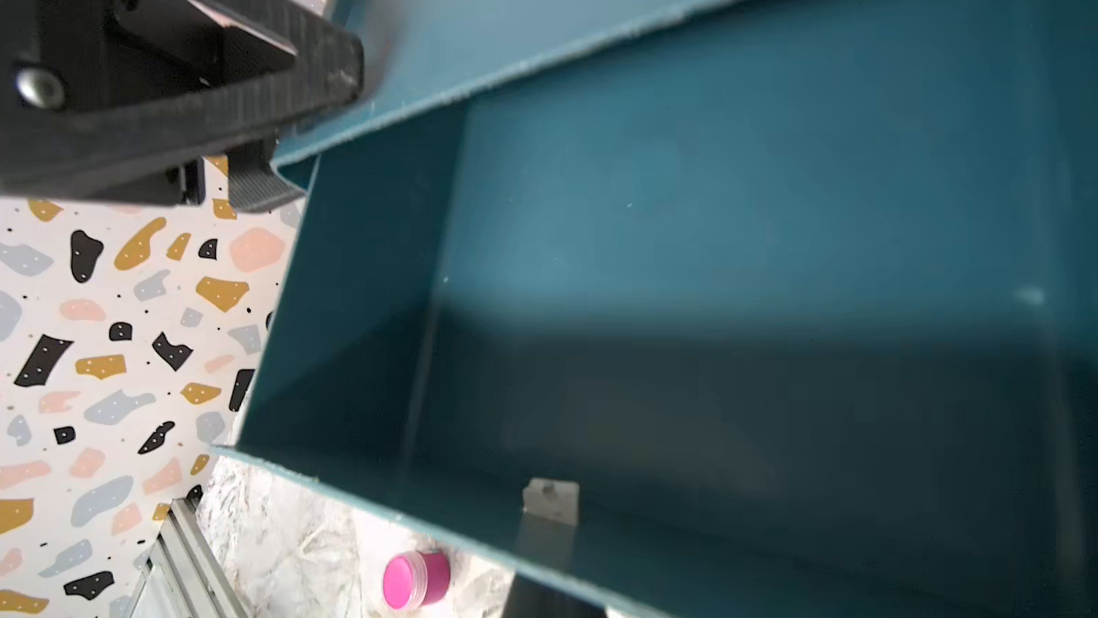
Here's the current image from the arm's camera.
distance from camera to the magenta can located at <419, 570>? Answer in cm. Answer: 31.5 centimeters
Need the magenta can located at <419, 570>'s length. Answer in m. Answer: 0.044 meters
